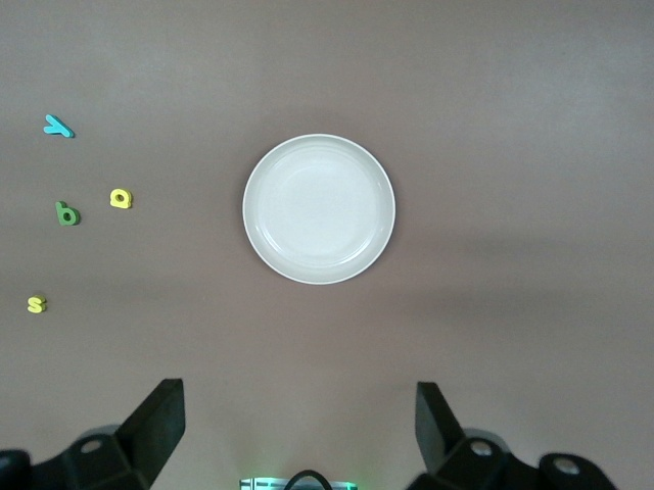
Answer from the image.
From this vantage point, how far off is the spot at x=611, y=385? Round it.
Approx. 24 inches.

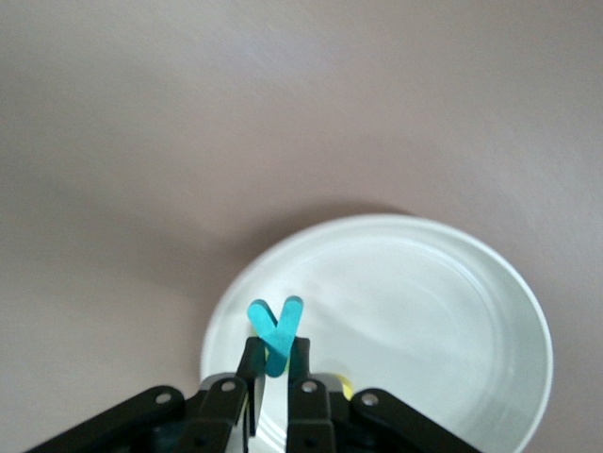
From this vantage point, how far off is the spot at x=143, y=192? Round it.
Approx. 8 inches.

